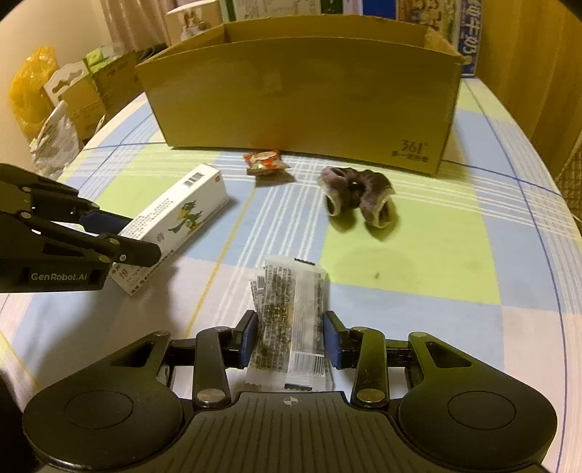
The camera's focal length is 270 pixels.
the spot at pixel (467, 337) distance from viewpoint = 6.0 in
closest between the spot at pixel (466, 390) and the spot at pixel (160, 273) = The spot at pixel (466, 390)
nearest to cam (the spot at pixel (301, 69)|the spot at pixel (119, 172)) = The spot at pixel (301, 69)
the spot at pixel (198, 307) z-depth = 7.4 in
straight-line distance the spot at pixel (198, 307) to the spot at pixel (467, 337) = 7.6 in
